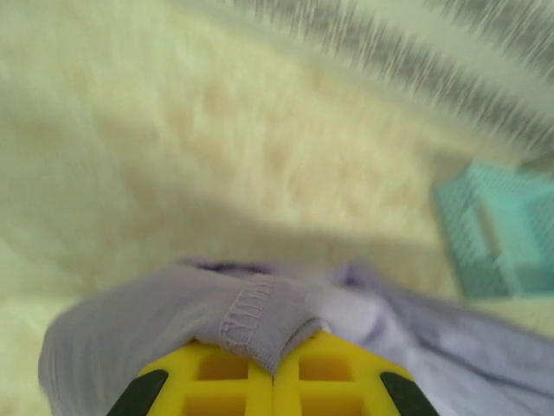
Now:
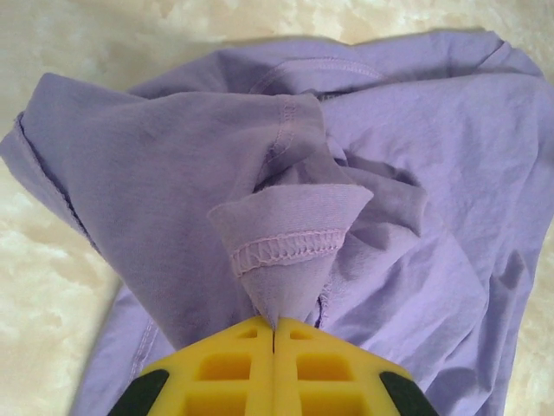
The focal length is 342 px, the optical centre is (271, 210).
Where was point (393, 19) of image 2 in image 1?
[295, 145]
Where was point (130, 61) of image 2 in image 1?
[132, 167]
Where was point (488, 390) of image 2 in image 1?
hidden
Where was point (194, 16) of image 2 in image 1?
[171, 143]
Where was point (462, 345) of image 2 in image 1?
hidden
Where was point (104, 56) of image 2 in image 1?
[117, 164]
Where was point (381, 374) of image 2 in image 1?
on the gripper
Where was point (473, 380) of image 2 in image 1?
hidden
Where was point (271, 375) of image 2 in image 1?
on the gripper
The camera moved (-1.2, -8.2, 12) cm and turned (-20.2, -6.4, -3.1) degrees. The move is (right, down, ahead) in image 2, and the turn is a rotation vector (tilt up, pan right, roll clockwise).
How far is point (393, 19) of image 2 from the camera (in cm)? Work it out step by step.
Same point in image 1: (295, 145)
Lens distortion: small
With the camera's turn undone = (295, 145) rotated by (20.2, 6.4, 3.1) degrees = (348, 5)
Disparity in x = 348 - 393 = -45 px
Pixels from centre = 348 - 271 = 77 px
Depth = (focal length * move right - pixels from centre * move ahead) / disparity = (342 * (-1.2) - 77 * 12) / (-45) = (-410.4 - 924) / (-45) = -1334.4 / (-45) = 29.7 cm
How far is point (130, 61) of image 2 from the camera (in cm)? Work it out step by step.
Same point in image 1: (132, 167)
Lens distortion: small
With the camera's turn undone = (132, 167) rotated by (20.2, 6.4, 3.1) degrees = (168, 30)
Disparity in x = 168 - 130 = 38 px
Pixels from centre = 168 - 271 = -103 px
Depth = (focal length * move right - pixels from centre * move ahead) / disparity = (342 * (-1.2) - (-103) * 12) / 38 = (-410.4 - (-1236)) / 38 = 825.6 / 38 = 21.7 cm
